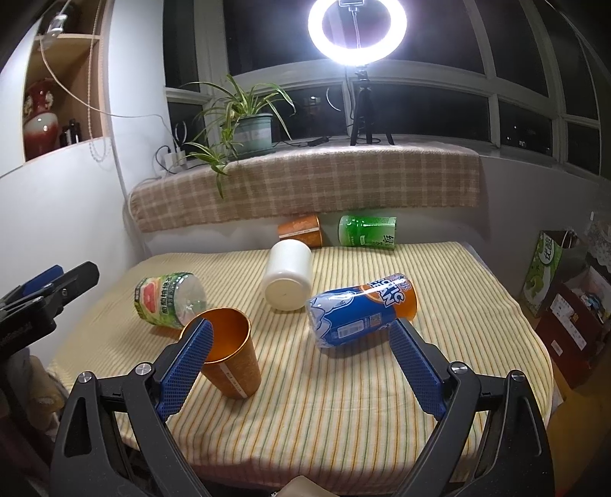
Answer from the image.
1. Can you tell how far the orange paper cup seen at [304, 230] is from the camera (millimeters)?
about 468 millimeters
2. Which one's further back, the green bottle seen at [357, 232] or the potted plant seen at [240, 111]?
the potted plant
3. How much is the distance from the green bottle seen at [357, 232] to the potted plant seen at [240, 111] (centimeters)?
about 44.5 centimeters
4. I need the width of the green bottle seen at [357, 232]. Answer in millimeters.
about 59 millimeters
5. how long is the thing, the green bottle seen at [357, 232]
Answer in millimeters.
about 112 millimeters
